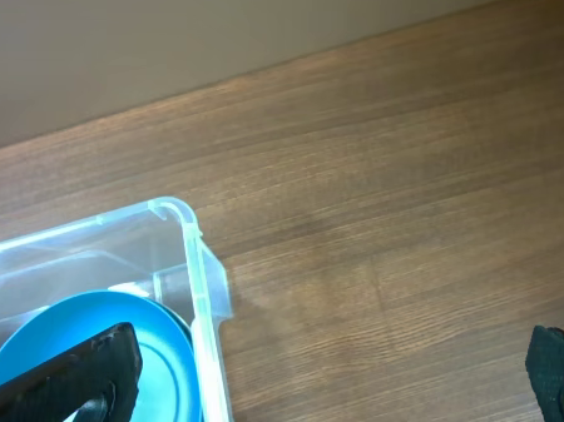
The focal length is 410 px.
**How much left-right adjustment before the fingers are lined up with the container at (130, 251)?**
left by 19.6 cm

**Depth to the container at (130, 251), please.**
36.9 cm

**To center the gripper on the blue bowl at (89, 311), go left or right?**
left

